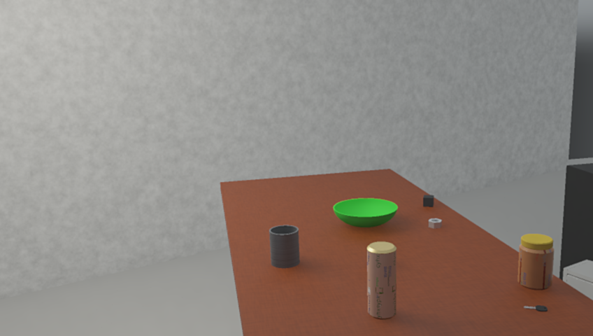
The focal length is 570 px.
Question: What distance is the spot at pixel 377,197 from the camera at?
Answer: 1.84 m

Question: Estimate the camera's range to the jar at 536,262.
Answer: 1.12 m

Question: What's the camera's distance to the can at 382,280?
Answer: 1.02 m

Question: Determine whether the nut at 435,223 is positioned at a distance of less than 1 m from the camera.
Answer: no

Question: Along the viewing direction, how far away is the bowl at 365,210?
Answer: 1.65 m

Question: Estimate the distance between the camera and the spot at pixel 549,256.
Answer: 1.12 m

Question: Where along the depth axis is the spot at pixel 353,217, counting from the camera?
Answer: 1.51 m

